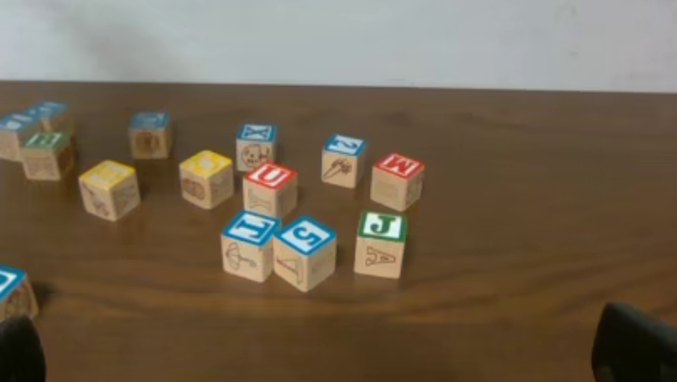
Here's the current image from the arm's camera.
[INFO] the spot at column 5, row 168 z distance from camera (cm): 44.4
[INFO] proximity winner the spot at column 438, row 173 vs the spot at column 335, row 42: spot at column 438, row 173
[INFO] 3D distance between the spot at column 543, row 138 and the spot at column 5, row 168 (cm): 49.3
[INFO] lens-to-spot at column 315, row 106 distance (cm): 57.3
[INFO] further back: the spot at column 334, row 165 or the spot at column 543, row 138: spot at column 543, row 138
